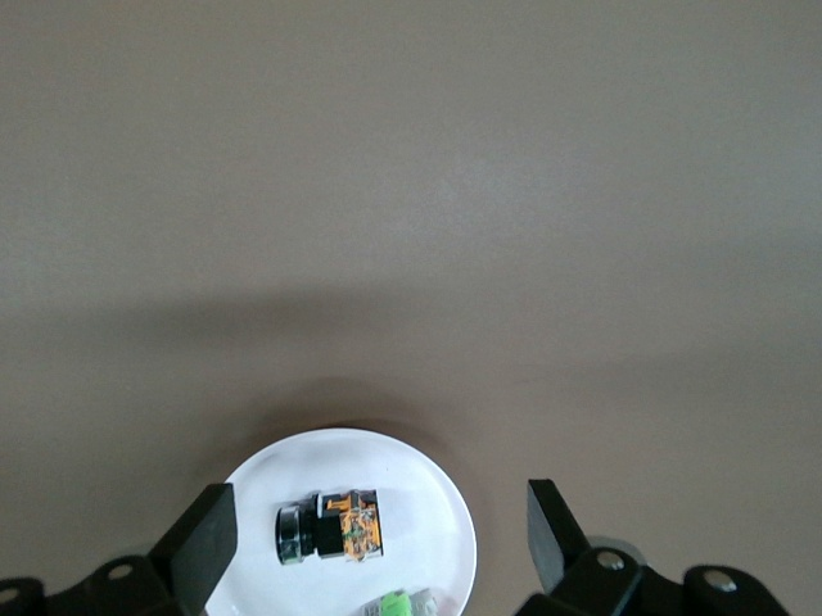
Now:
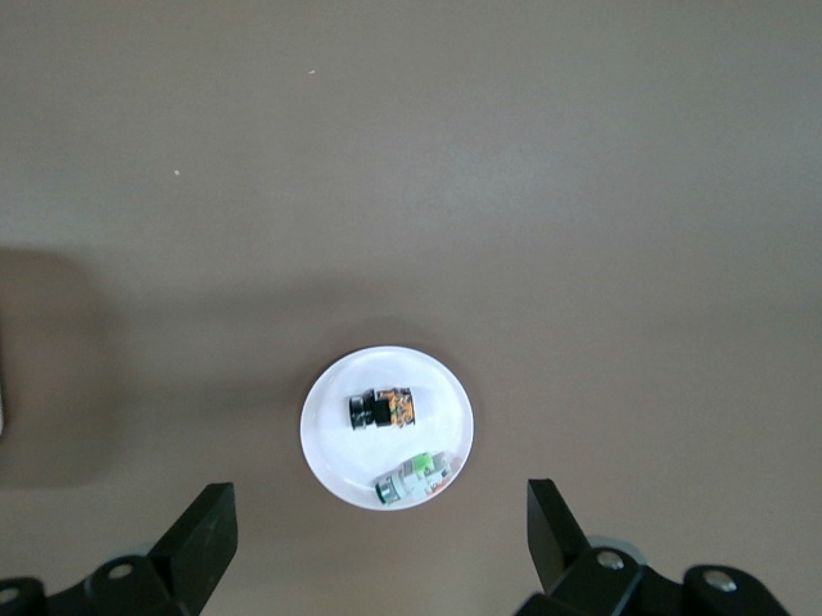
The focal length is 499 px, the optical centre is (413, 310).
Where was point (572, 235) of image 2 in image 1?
[629, 255]
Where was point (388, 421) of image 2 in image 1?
[339, 551]
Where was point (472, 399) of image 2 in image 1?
[472, 508]
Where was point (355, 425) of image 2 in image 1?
[284, 557]
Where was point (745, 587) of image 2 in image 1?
on the gripper
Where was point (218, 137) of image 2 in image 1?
[70, 88]
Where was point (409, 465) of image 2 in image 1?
[373, 610]
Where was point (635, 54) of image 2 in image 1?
out of view
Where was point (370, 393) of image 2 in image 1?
[312, 502]
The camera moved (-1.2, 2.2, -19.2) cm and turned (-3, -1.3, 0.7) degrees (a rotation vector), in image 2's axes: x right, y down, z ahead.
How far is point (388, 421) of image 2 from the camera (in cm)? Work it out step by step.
Same point in image 1: (339, 551)
Lens distortion: small
With the camera's turn undone = (339, 551) rotated by (3, 1.3, -0.7) degrees = (355, 520)
Shift in y = 520 - 421 = 99 px
Pixels from centre = 520 - 310 = 210 px
Depth = (focal length · move down - pixels from centre · move ahead) / shift = (499 · 2.2 - 210 · (-19.2)) / 99 = (1097.8 - (-4032)) / 99 = 5129.8 / 99 = 51.8 cm
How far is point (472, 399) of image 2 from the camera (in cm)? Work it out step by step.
Same point in image 1: (472, 508)
Lens distortion: small
With the camera's turn undone = (472, 508) rotated by (3, 1.3, -0.7) degrees = (485, 478)
Shift in y = 478 - 399 = 79 px
Pixels from centre = 478 - 310 = 168 px
Depth = (focal length · move down - pixels from centre · move ahead) / shift = (499 · 2.2 - 168 · (-19.2)) / 79 = (1097.8 - (-3225.6)) / 79 = 4323.4 / 79 = 54.7 cm
